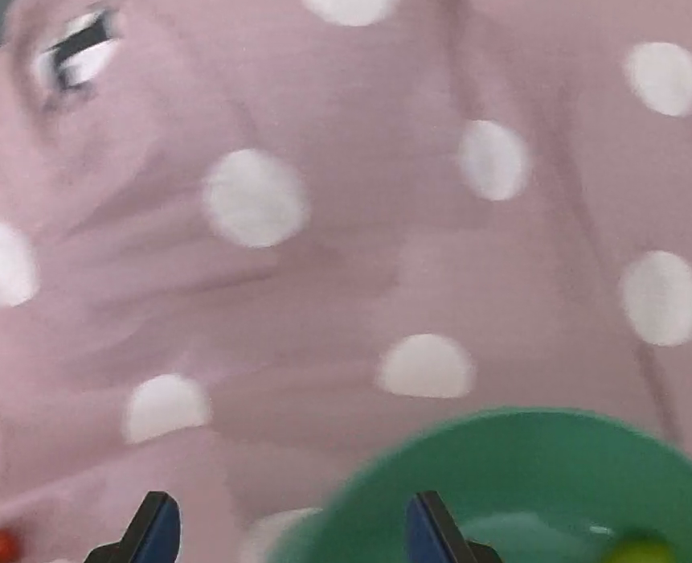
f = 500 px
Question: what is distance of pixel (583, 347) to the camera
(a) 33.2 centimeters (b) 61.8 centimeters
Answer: (a) 33.2 centimeters

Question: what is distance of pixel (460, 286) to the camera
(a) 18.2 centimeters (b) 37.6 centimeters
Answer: (b) 37.6 centimeters

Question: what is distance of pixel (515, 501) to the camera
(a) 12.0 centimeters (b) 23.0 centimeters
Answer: (b) 23.0 centimeters

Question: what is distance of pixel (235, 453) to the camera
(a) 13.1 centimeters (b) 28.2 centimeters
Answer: (b) 28.2 centimeters

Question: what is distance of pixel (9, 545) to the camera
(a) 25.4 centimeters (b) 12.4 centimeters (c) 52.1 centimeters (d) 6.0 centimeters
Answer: (a) 25.4 centimeters

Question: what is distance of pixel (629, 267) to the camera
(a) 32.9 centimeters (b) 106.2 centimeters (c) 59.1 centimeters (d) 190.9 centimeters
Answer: (a) 32.9 centimeters

